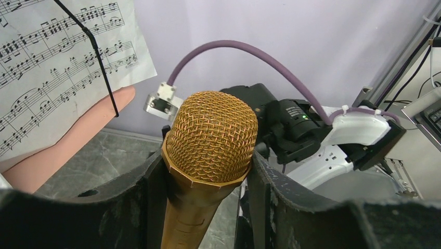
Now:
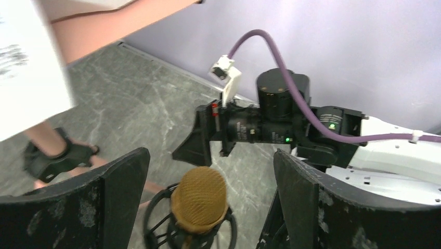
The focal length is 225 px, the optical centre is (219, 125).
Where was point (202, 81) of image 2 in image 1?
[149, 139]
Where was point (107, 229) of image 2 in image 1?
on the gripper
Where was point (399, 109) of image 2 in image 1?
hidden
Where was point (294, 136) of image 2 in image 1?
moved
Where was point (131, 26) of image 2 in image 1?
[68, 153]
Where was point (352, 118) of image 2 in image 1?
moved
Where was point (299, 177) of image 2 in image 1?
on the gripper
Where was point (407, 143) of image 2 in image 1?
moved
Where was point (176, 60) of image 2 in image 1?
[121, 125]
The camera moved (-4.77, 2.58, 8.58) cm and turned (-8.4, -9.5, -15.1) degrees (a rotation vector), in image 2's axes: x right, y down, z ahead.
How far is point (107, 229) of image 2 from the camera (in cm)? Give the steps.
Match in image 1: it moves with the camera, so can't triangulate
Estimated depth: about 9.5 cm
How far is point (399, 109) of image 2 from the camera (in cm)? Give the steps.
Match in image 1: hidden, so can't triangulate
Estimated depth: about 56.1 cm
